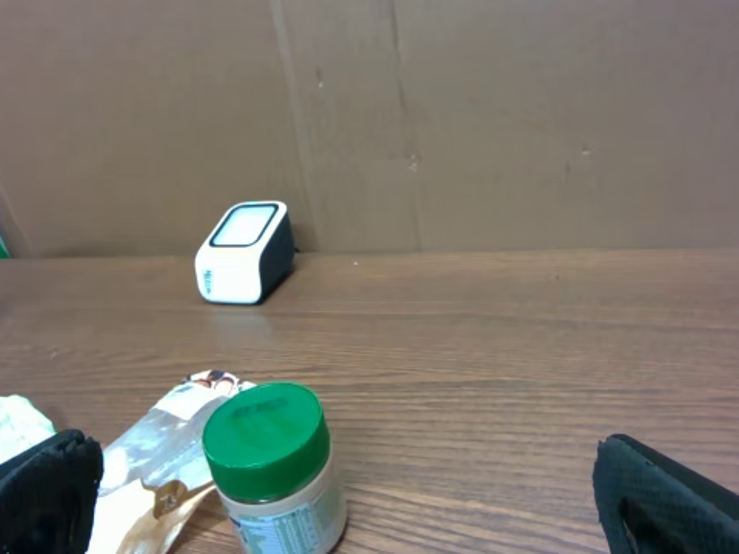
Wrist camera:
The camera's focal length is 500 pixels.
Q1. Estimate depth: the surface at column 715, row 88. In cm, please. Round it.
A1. 48

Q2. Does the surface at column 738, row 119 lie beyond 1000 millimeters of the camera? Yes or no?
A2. no

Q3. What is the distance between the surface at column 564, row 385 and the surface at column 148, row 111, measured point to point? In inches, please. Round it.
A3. 25

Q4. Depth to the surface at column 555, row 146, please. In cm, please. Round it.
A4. 55

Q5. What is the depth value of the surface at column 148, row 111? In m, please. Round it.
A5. 0.69

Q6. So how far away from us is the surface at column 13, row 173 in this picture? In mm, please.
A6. 836

